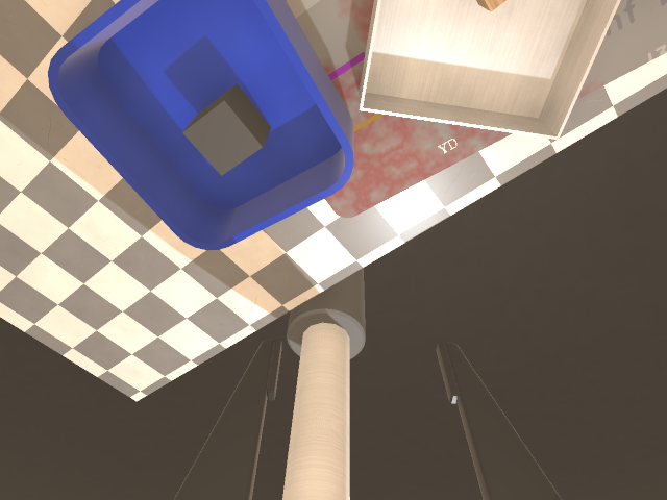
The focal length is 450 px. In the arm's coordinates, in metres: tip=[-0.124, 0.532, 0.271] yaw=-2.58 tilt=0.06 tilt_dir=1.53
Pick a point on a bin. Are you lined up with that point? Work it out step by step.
Bin: at (178, 76)
Where the gripper would land: (356, 93)
Gap right in the image ≈ -0.144 m
Gap up in the image ≈ 0.009 m
Image right, in the arm's axes = (cos(yaw), sin(yaw)) = (cos(-2.58), sin(-2.58)) = (-0.846, -0.533)
Image up, in the arm's axes = (-sin(yaw), cos(yaw)) = (0.533, -0.846)
Move = gap right · image right + gap up · image up = -0.144 · (-0.846, -0.533) + 0.009 · (0.533, -0.846) = (0.127, 0.069) m
New position = tip + move = (-0.124, 0.532) + (0.127, 0.069) = (0.003, 0.601) m
Length of the move = √(0.127² + 0.069²) = 0.145 m
Lined up (within 0.02 m)? 0.145 ≥ 0.02, so no
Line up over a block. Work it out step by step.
Block: at (228, 130)
Where the gripper would land: (356, 93)
Gap right in the image ≈ -0.096 m
Gap up in the image ≈ -0.018 m
Image right, in the arm's axes = (cos(yaw), sin(yaw)) = (cos(-2.58), sin(-2.58)) = (-0.846, -0.533)
Image up, in the arm's axes = (-sin(yaw), cos(yaw)) = (0.533, -0.846)
Move = gap right · image right + gap up · image up = -0.096 · (-0.846, -0.533) + (-0.018) · (0.533, -0.846) = (0.072, 0.066) m
New position = tip + move = (-0.124, 0.532) + (0.072, 0.066) = (-0.052, 0.598) m
Length of the move = √(0.072² + 0.066²) = 0.098 m
Lined up to begin with (within 0.02 m)? 0.098 ≥ 0.02, so no
